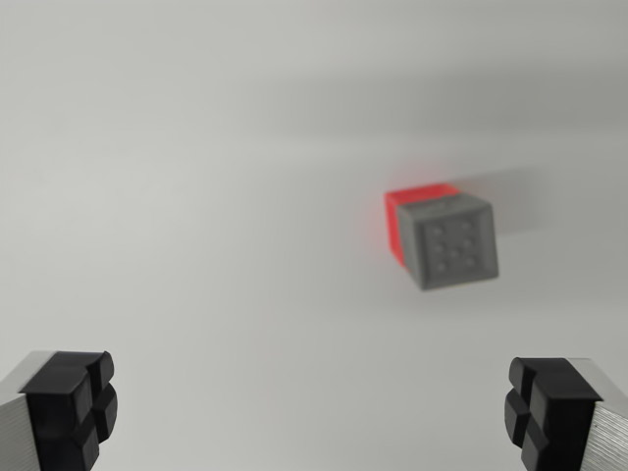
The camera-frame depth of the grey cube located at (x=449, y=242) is 34.4 cm.
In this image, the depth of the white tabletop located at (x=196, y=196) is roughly 43.0 cm.
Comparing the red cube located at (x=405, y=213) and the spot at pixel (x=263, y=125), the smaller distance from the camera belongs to the red cube located at (x=405, y=213).
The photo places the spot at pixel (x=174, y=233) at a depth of 43.5 cm.
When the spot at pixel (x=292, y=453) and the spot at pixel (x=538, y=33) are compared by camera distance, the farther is the spot at pixel (x=292, y=453).
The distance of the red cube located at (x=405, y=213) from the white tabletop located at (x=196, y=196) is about 18.3 cm.
